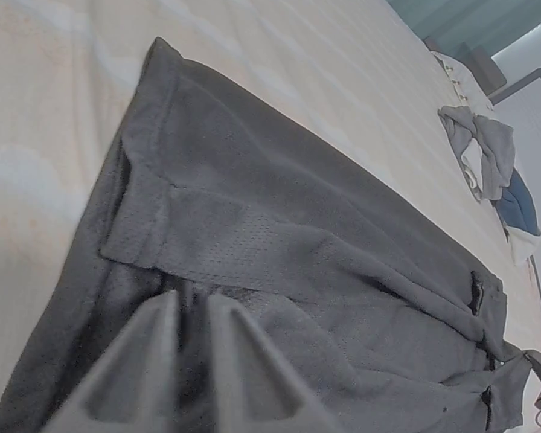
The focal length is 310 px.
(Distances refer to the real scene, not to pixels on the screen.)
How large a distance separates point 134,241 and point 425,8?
1917 millimetres

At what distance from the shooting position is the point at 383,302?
0.652 feet

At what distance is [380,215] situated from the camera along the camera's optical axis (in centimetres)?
22.1

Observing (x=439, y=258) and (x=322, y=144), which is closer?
(x=322, y=144)

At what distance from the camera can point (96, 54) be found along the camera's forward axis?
0.115 m

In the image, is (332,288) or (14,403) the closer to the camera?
(14,403)

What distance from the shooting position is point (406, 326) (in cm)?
21.6

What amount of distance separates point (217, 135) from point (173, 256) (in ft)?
0.191

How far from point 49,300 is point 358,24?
23.26 inches

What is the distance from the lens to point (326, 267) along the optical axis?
0.157 metres

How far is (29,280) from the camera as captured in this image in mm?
79

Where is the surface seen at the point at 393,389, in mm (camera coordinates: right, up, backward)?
(75, -101, -178)

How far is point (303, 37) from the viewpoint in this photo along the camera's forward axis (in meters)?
0.288

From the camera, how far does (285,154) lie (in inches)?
6.54

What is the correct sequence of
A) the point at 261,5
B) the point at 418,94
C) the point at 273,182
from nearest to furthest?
the point at 273,182 → the point at 261,5 → the point at 418,94

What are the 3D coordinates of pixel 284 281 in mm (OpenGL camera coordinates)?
(6, -27, -136)

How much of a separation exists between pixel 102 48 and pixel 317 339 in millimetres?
168

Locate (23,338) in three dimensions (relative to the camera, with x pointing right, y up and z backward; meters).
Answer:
(-0.069, -0.040, -0.074)

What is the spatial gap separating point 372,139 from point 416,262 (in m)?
0.128

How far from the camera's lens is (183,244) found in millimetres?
108

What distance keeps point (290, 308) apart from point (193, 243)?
0.170 feet

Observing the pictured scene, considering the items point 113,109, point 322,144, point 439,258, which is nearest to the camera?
point 113,109

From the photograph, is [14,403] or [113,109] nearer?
[14,403]
